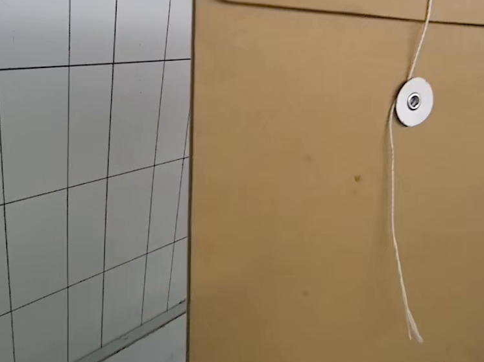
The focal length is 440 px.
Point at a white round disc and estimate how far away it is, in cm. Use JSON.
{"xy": [413, 106], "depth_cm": 22.5}
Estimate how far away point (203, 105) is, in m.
0.18
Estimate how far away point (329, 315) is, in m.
0.24
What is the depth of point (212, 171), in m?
0.19
